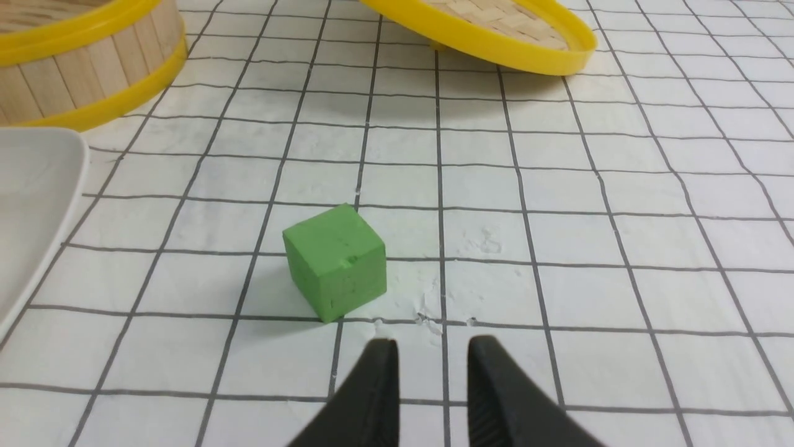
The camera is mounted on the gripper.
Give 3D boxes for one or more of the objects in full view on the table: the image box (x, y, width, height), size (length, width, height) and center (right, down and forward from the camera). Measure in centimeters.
green cube: [282, 204, 104, 118], [3.6, 3.4, 3.6], [-2.9, 2.1, 26.2] cm

